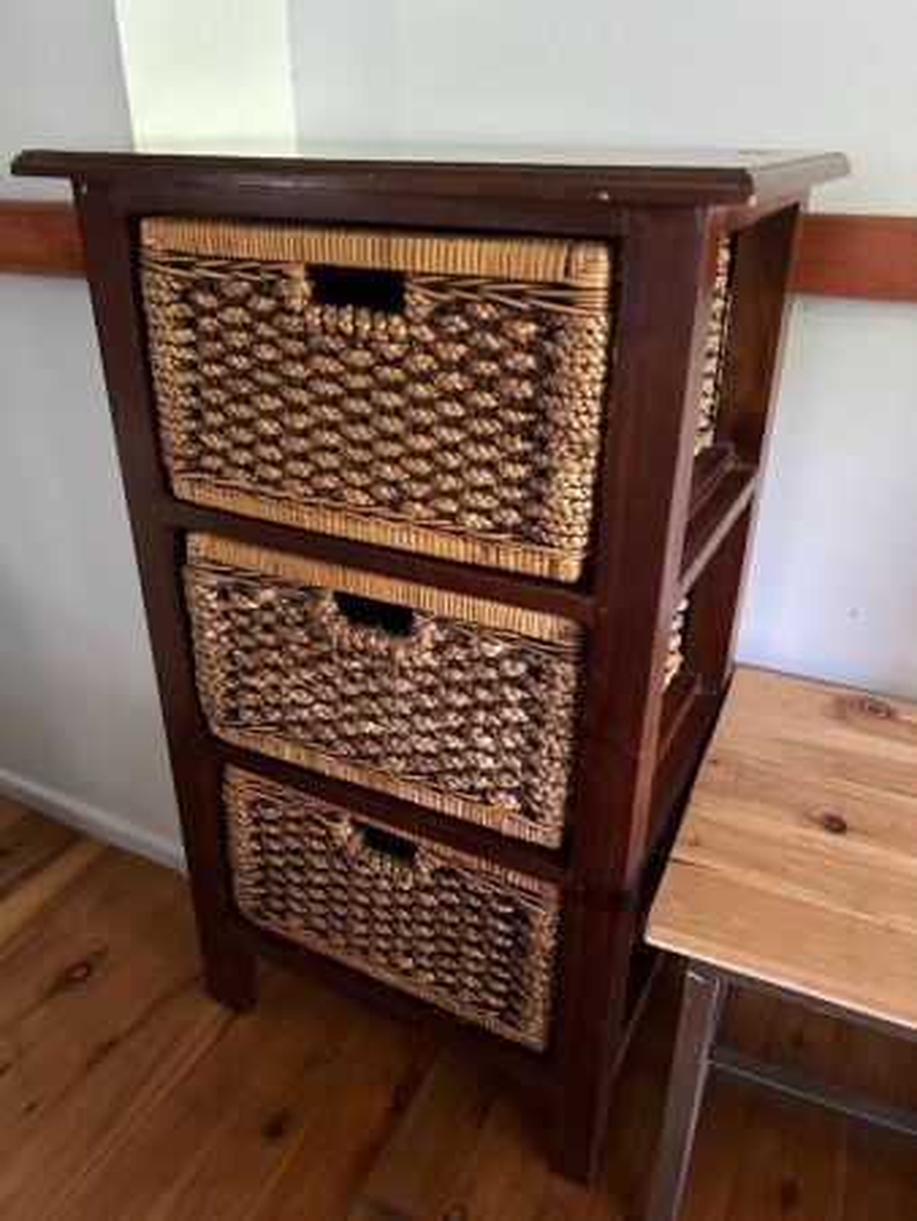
Give your best guess for how wide the dark wood cabinet frame is. Report lengths in centimetres.
44.3 cm.
I want to know how far the dark wood cabinet frame is from the camera. Report lengths in centimetres.
95.1 cm.
The dark wood cabinet frame — how long is it (centimetres)?
72.7 cm.
Which has the larger distance to the camera, the bottom wicker basket at pixel (397, 907) or the top wicker basket at pixel (392, 381)?
The bottom wicker basket.
Now find how far the top wicker basket at pixel (392, 381) is from the dark wood cabinet frame at pixel (619, 592). Report lengths in centimetres.
21.6 cm.
the cane chest of drawers at pixel (438, 557) how wide
Report lengths in centimetres.
45.0 cm.
Regardless of distance from the camera, is the middle wicker basket at pixel (389, 685) or the top wicker basket at pixel (392, 381) bigger?
The top wicker basket.
How long is the cane chest of drawers at pixel (438, 557) (centimetres)?
76.1 cm.
